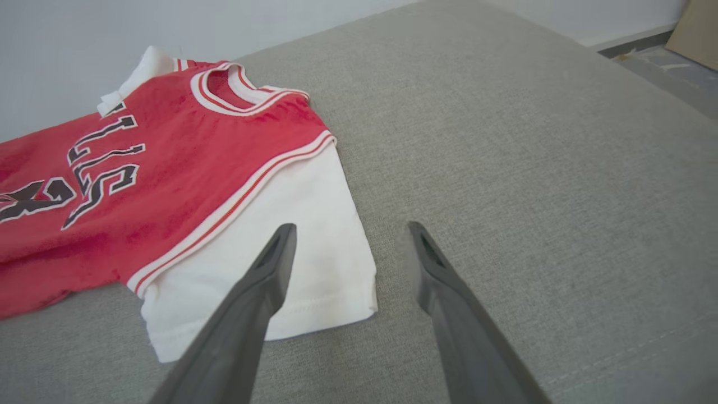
Input: Estimate the extra distance from the camera to the spot at (593, 91) compared with the spot at (252, 284). (Unit: inches) Round it.
Output: ~5 inches
Input: What's the camera depth reading for the spot at (145, 386)? (Unit: inches) Round it.
Output: ~6 inches
Input: Estimate the true distance between the spot at (593, 91) and the spot at (252, 284). (Unit: inches) Round it.
Output: ~11 inches
Input: What's the z-distance of the spot at (378, 165) from the camera? (Unit: inches) Round it.
Output: ~8 inches
Input: Looking at this photo, is the spot at (198, 31) farther from the camera than the spot at (614, 76)?
Output: Yep
Input: Would you say the spot at (583, 214) lies more than 13 inches from where the camera is?
Output: Nope
